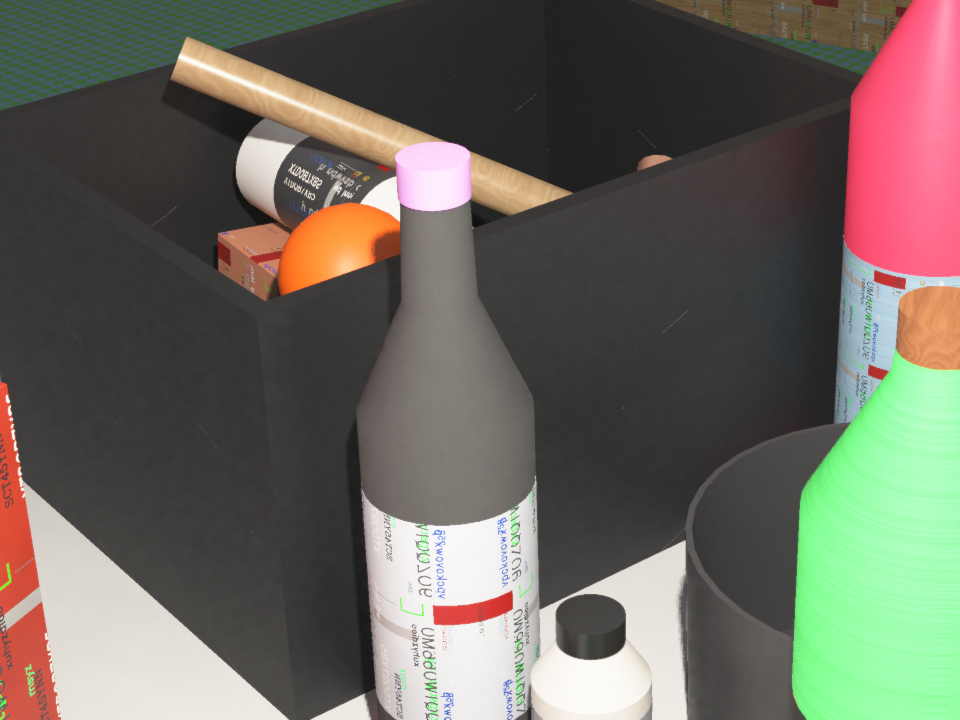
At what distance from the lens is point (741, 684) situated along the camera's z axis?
88.5cm

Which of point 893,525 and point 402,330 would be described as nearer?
point 893,525

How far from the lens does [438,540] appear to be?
87.5cm

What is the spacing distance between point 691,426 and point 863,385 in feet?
0.307

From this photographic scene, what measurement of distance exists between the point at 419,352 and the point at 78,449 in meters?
0.328

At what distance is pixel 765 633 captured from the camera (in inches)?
33.83

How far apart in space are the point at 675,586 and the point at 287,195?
299mm

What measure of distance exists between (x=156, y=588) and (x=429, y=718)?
0.736 feet

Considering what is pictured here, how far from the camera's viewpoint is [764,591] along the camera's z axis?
3.366ft

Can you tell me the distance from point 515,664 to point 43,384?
0.348 meters

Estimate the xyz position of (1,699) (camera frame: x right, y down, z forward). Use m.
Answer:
(-0.212, 0.151, 0.924)

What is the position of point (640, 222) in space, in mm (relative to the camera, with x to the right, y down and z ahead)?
(78, -67, 1015)

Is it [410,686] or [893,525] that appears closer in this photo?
[893,525]

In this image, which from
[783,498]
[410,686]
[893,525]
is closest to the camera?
[893,525]

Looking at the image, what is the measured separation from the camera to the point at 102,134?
114.9cm

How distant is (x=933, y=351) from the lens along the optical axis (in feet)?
2.213

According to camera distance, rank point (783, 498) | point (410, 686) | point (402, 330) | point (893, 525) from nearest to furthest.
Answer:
point (893, 525) → point (402, 330) → point (410, 686) → point (783, 498)

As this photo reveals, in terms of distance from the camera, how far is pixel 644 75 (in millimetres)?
1252

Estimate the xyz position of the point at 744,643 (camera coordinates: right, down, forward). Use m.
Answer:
(0.111, 0.119, 0.873)

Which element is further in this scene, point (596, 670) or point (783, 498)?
point (783, 498)

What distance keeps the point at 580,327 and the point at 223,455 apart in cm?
18.5

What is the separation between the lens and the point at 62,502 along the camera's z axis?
45.74 inches

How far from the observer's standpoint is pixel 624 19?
1250 millimetres
